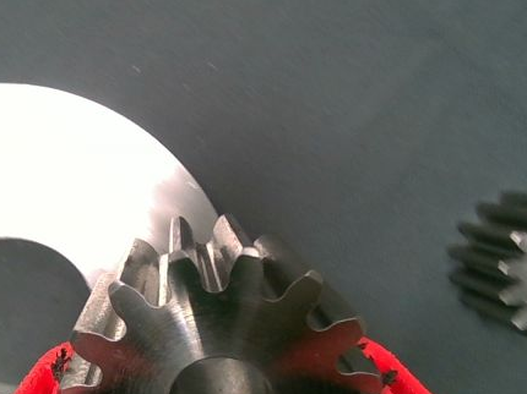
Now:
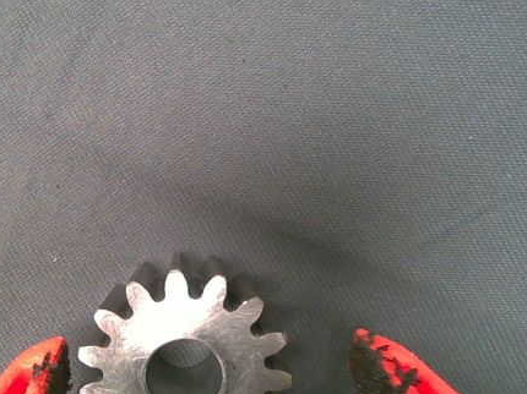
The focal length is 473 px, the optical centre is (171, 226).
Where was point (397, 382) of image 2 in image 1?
on the gripper
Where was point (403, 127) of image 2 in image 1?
out of view
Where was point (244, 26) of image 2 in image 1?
out of view
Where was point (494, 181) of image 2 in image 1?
out of view
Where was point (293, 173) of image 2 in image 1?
out of view
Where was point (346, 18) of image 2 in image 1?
out of view
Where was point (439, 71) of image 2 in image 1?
out of view
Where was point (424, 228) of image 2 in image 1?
out of view
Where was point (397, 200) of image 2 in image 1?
out of view
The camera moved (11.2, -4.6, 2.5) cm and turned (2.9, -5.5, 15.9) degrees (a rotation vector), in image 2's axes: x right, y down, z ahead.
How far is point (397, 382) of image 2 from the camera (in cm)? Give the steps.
Match in image 1: it moves with the camera, so can't triangulate
Depth ≈ 7.6 cm
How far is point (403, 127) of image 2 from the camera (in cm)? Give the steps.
Match in image 1: out of view, so can't triangulate
Depth ≈ 10.9 cm
